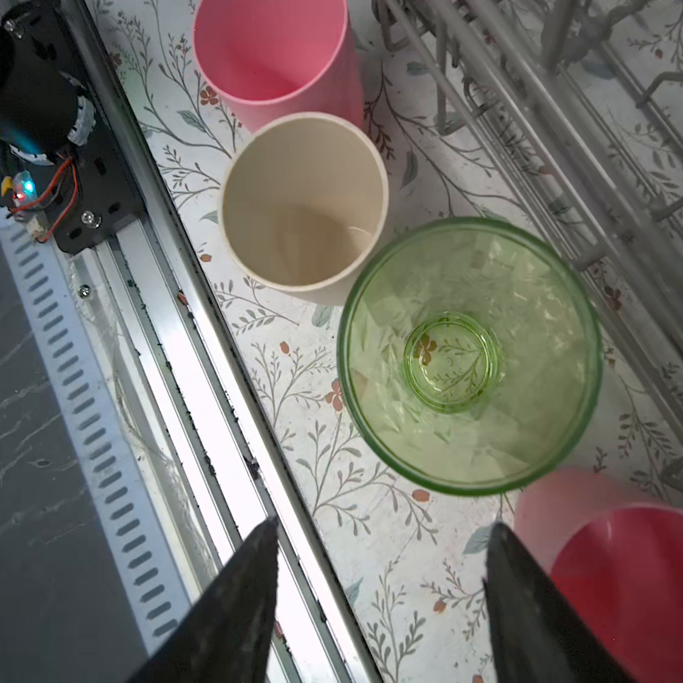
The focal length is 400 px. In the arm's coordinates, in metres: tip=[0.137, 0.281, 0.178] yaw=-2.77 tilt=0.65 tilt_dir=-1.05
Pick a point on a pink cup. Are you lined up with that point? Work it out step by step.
Pink cup: pixel (273, 37)
Going straight down, the gripper lands at: (416, 452)
Error right in the image: about -0.079 m
Error up in the image: about 0.223 m
Image right, in the arm's axes = (cos(yaw), sin(yaw)) = (cos(-2.77), sin(-2.77)) = (-0.932, -0.363)
Image up, in the arm's axes = (-sin(yaw), cos(yaw)) = (0.363, -0.932)
Move = error right * image right + error up * image up = -0.079 * (-0.932, -0.363) + 0.223 * (0.363, -0.932) = (0.155, -0.179) m
Goal = tip + move = (0.137, 0.281) + (0.155, -0.179) = (0.292, 0.102) m
Distance to move = sqrt(0.155^2 + (-0.179)^2) = 0.237 m
Lined up (within 0.02 m)? 0.237 >= 0.02, so no
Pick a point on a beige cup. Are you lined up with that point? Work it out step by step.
Beige cup: pixel (305, 181)
Going straight down, the gripper lands at: (416, 452)
Error right in the image: about -0.059 m
Error up in the image: about 0.142 m
Image right, in the arm's axes = (cos(yaw), sin(yaw)) = (cos(-2.77), sin(-2.77)) = (-0.932, -0.363)
Image up, in the arm's axes = (-sin(yaw), cos(yaw)) = (0.363, -0.932)
Move = error right * image right + error up * image up = -0.059 * (-0.932, -0.363) + 0.142 * (0.363, -0.932) = (0.107, -0.111) m
Goal = tip + move = (0.137, 0.281) + (0.107, -0.111) = (0.244, 0.170) m
Distance to move = sqrt(0.107^2 + (-0.111)^2) = 0.154 m
Lined up (within 0.02 m)? 0.154 >= 0.02, so no
